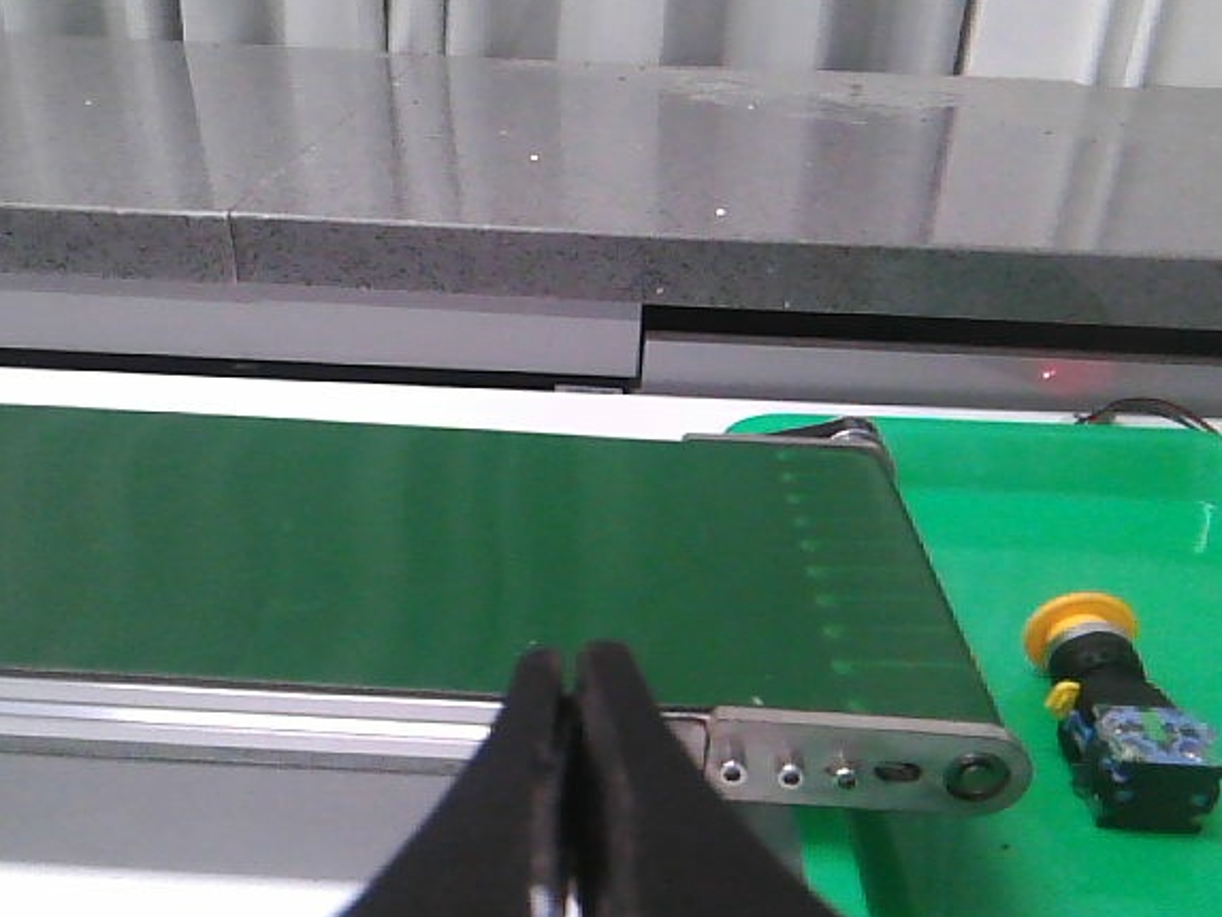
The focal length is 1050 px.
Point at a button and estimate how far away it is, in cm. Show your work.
Location: (1112, 704)
Edge pixels: (1063, 756), (1161, 691)
Apparent span = sqrt((1161 - 1063)^2 + (756 - 691)^2) = 118 px
Real span: about 3.7 cm
Depth = focal length * real span / apparent span = 1050 * 3.7 / 118 = 32.9 cm
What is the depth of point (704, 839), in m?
0.075
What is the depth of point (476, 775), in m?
0.085
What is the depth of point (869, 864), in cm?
31.3
